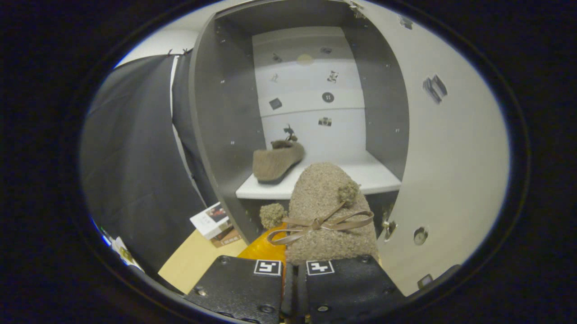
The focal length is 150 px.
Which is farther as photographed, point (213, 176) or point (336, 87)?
point (336, 87)

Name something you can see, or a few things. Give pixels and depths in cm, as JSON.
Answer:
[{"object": "white shelf", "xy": [374, 178], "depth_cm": 30.2}, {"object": "open shoe cabinet", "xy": [225, 113], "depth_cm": 31.4}]

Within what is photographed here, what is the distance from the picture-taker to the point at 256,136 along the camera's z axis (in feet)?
1.544

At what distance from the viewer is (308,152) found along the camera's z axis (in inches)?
20.91

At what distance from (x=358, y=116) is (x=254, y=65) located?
0.442 meters

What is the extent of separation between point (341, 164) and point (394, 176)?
0.170m

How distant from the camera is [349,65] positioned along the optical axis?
364mm

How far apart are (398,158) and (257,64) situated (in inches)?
22.87

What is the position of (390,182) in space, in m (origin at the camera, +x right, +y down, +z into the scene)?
(0.214, 0.035, 0.273)

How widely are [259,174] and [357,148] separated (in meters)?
0.361

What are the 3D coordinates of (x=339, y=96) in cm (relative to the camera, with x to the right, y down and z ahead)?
(15.7, -27.4, 42.2)

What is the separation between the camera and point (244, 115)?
1.299 feet

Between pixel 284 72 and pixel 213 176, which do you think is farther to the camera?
pixel 284 72

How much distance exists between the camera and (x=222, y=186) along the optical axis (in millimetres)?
324

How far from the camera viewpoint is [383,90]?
0.260 metres

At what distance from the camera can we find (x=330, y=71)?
38.9 centimetres

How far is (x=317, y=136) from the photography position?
0.498m
